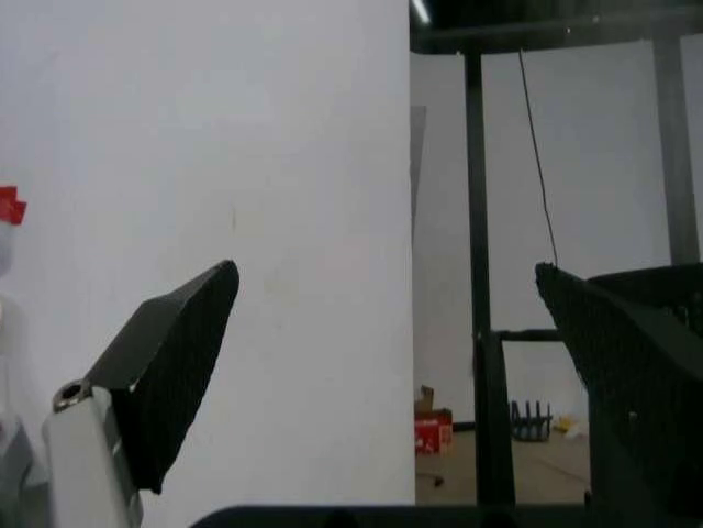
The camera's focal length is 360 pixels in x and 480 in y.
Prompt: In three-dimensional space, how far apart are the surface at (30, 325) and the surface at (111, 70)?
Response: Around 9.7 inches.

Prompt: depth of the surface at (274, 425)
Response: Around 17.6 inches.

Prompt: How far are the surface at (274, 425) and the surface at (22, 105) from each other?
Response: Around 16.4 inches.

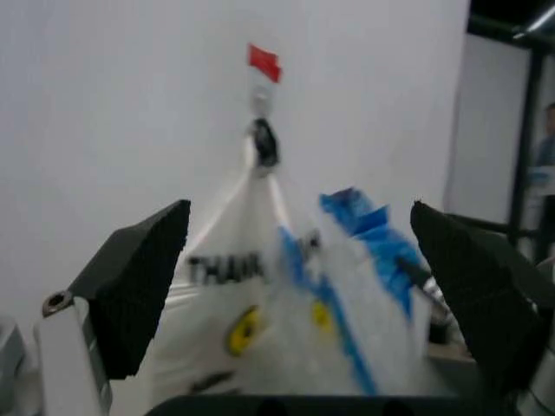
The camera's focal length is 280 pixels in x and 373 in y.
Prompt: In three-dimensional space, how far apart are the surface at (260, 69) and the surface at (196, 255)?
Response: Around 9.5 inches.

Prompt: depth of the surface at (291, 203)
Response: Around 19.4 inches.

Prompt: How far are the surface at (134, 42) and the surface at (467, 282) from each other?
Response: Around 16.3 inches.

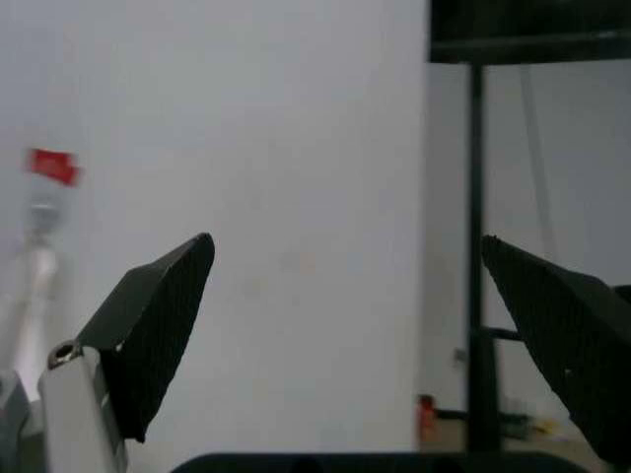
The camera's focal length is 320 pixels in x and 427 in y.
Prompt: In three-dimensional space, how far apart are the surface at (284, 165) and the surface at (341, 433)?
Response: Around 11.4 inches.

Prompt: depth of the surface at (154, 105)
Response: Around 17.3 inches.

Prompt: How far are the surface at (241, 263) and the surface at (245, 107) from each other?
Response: Around 6.6 inches.

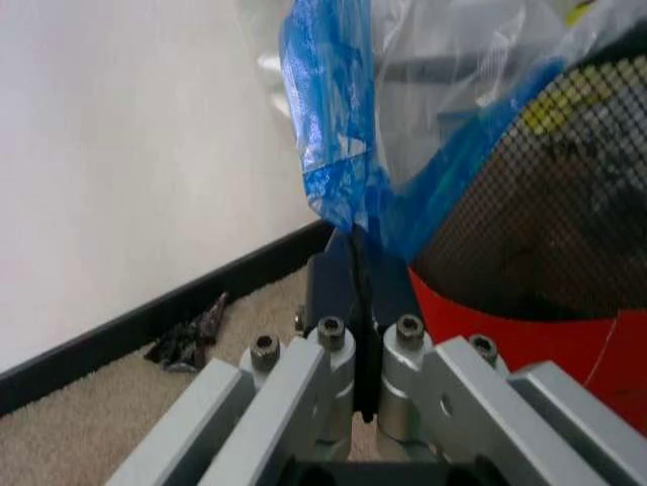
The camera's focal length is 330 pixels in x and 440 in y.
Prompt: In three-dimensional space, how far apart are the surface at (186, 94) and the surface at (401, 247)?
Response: Around 14.8 inches.

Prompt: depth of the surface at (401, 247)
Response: Around 4.6 inches.

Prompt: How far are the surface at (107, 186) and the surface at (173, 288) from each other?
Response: Around 5.4 inches.

